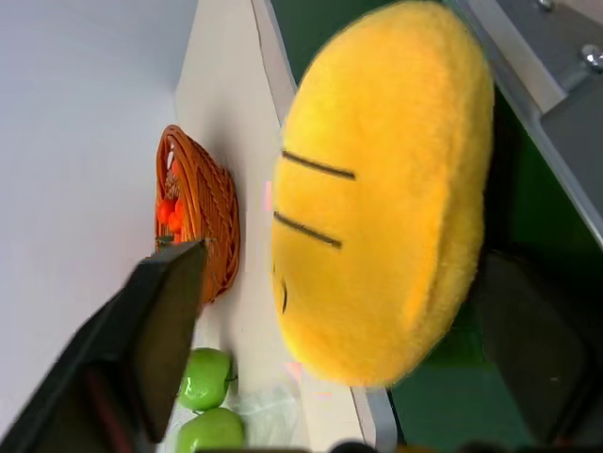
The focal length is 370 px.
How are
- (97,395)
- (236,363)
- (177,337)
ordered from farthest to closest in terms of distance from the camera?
(236,363) > (177,337) > (97,395)

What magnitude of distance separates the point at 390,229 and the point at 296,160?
4.1cm

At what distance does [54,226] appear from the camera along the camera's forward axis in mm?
601

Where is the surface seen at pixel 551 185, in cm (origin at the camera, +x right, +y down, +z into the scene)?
(5.6, -1.0, 8.1)

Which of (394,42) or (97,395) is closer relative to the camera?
(97,395)

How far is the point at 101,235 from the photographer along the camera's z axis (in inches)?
24.56

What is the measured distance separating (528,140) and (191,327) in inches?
3.60

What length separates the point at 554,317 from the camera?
66 mm

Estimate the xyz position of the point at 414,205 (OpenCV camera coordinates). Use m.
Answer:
(0.025, -0.005, 0.081)

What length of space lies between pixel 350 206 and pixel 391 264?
19 mm

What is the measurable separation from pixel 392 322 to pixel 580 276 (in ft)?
0.136

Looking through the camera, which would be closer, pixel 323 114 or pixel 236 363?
pixel 323 114

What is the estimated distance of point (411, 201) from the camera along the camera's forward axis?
0.268 ft

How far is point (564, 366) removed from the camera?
6.3 cm

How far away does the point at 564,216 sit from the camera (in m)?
0.080

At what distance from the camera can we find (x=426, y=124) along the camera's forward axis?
0.077 m

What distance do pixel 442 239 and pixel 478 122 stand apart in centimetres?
2.5

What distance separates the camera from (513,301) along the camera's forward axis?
0.075 meters

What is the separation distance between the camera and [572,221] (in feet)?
0.257

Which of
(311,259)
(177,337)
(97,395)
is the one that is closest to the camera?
(97,395)

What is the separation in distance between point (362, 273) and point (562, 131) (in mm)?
55

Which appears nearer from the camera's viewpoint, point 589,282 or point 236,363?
point 589,282

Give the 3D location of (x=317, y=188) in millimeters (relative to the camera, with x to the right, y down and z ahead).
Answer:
(5, -12, 108)
